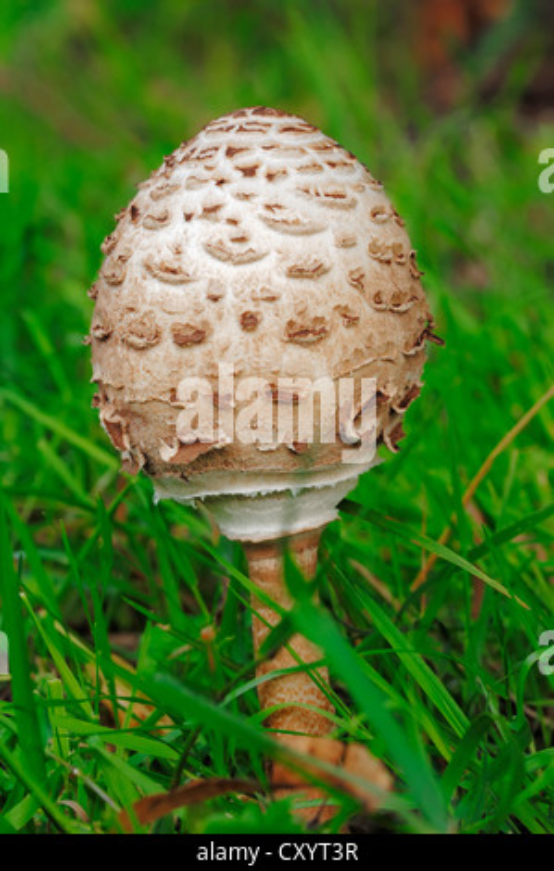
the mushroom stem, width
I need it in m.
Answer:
Around 0.012 metres.
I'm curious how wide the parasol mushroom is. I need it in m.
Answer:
Around 0.066 metres.
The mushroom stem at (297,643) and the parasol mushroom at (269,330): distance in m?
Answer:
Around 0.079 metres.
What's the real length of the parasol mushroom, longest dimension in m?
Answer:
Around 0.131 metres.
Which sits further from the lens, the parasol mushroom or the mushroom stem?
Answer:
The mushroom stem.
